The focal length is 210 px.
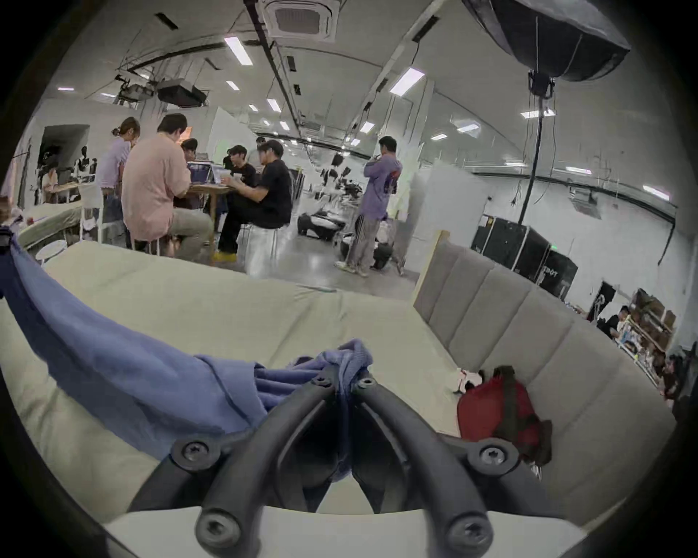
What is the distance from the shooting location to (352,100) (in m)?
5.229

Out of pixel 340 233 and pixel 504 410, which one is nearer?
pixel 504 410

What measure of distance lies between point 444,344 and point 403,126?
590.8 cm

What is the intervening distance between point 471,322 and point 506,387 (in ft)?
0.871

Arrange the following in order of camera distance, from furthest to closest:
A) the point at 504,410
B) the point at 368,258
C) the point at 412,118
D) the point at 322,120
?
the point at 322,120 → the point at 412,118 → the point at 368,258 → the point at 504,410

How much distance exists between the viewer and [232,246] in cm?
179.4

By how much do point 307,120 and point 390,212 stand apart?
6128 millimetres

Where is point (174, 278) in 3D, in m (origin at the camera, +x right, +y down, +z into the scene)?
(-0.637, -0.002, 0.580)

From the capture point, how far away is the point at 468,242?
2776 millimetres

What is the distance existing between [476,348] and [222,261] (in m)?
2.071

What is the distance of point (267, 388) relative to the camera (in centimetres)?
14.4

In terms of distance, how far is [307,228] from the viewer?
11.474 ft

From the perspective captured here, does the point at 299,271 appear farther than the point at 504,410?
Yes

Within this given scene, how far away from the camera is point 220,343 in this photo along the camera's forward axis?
432mm

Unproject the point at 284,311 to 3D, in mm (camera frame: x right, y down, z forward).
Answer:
(-208, 104, 642)

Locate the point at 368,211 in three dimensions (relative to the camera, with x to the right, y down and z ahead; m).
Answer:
(0.209, -0.738, 2.182)

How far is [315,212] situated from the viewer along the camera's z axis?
3601 mm

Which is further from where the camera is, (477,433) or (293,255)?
(293,255)

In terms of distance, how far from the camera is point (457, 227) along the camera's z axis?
2.697 m

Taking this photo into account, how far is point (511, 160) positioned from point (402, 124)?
4.409 metres

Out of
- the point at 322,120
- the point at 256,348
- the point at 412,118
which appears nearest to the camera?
the point at 256,348

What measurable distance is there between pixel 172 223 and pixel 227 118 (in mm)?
6376

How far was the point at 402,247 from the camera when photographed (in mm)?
3121
